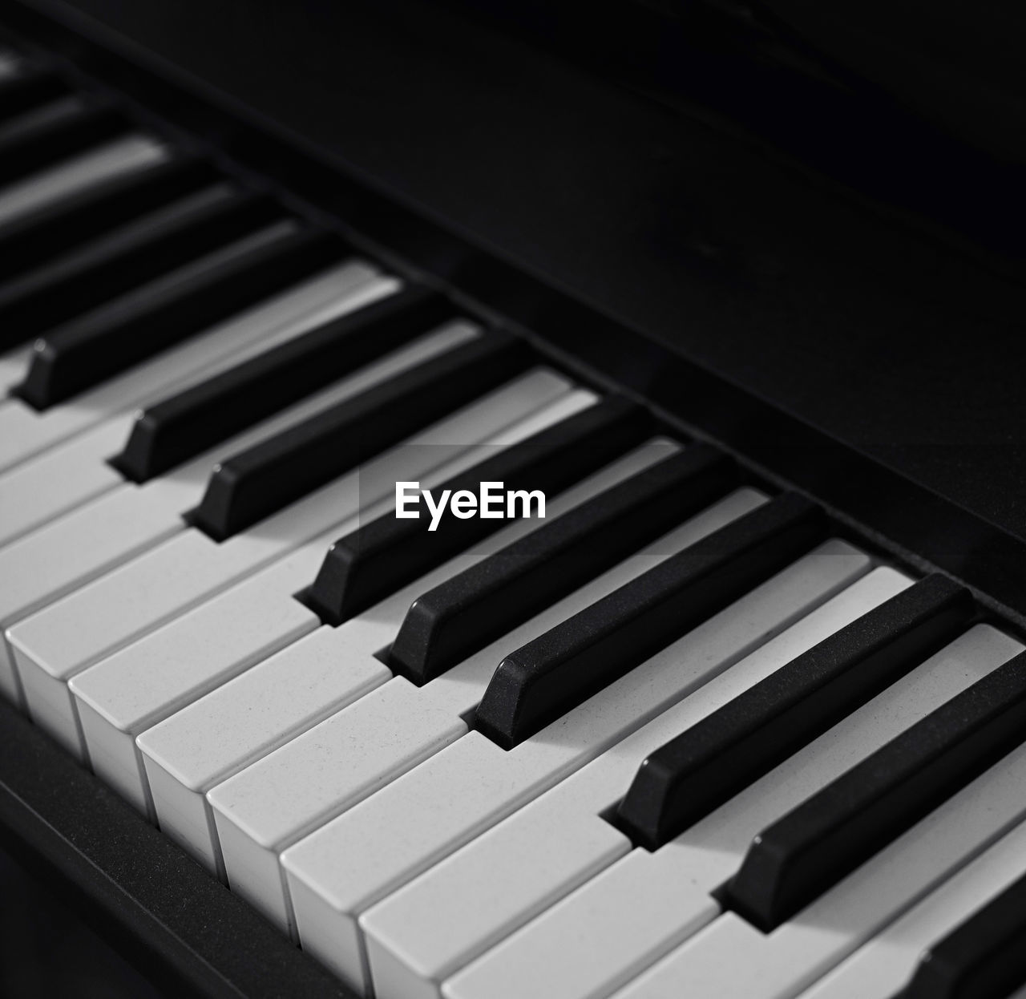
For this photo, is the white piano key @ column 500, row 782 or the spot at pixel column 239, row 38 closer to the camera?
Answer:
The white piano key @ column 500, row 782
Is the distance from the camera to the spot at pixel column 210, row 248 greater than the distance to the spot at pixel column 983, row 843? Yes or no?
Answer:
Yes
Estimate the camera's range to the black piano key @ column 790, row 709. (in mm) Roughly is fine. Spell it out.
Answer:
Five hundred ten millimetres
What's the z-distance of the spot at pixel column 824, row 244 from the camera? (in mm) Roughly is fine. Spell it out.
Answer:
Five hundred seventy-seven millimetres
Give me the direct distance from the white piano key @ column 500, row 782 to the spot at pixel column 210, row 248. (in mm) Roughly is fine. Spell it out.
Answer:
Two hundred twenty-eight millimetres
